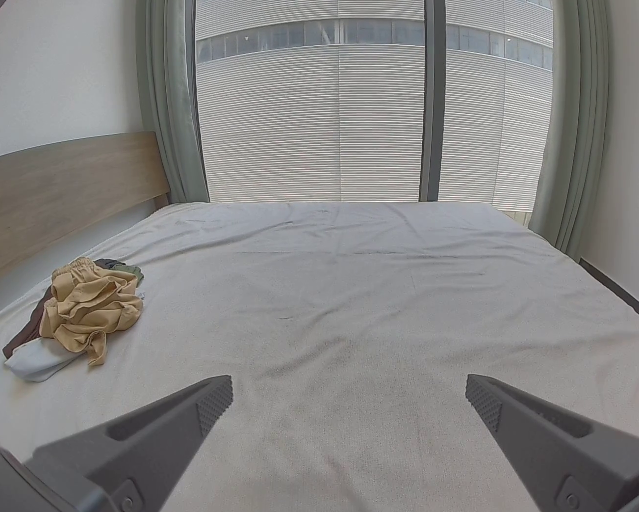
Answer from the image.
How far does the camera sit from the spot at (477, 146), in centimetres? Somewhere near 119.5 cm.
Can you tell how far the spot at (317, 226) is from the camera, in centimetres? I'd estimate 101.2 cm.
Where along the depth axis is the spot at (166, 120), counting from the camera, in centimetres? Maybe 127.8 cm.
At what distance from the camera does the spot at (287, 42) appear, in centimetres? The spot at (287, 42) sits about 118.9 cm away.
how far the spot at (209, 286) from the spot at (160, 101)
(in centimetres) approx 129.7 cm
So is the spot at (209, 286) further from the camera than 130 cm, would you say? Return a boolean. False
